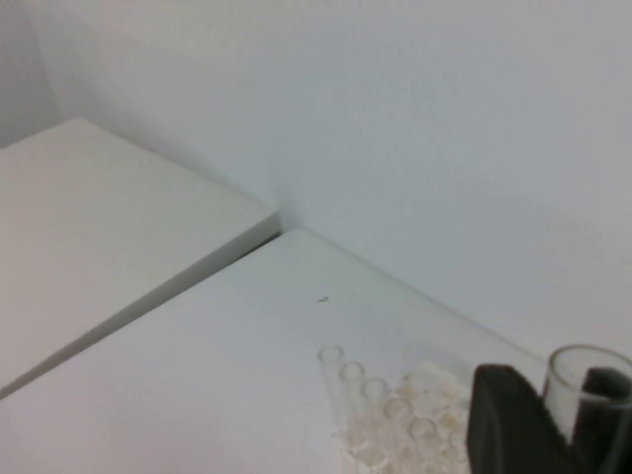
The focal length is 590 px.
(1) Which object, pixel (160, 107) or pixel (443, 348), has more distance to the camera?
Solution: Pixel (160, 107).
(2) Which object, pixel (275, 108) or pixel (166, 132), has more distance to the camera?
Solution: Pixel (166, 132).
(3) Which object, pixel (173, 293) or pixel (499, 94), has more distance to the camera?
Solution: Pixel (173, 293).
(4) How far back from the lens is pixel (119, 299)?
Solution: Around 63.7 centimetres.
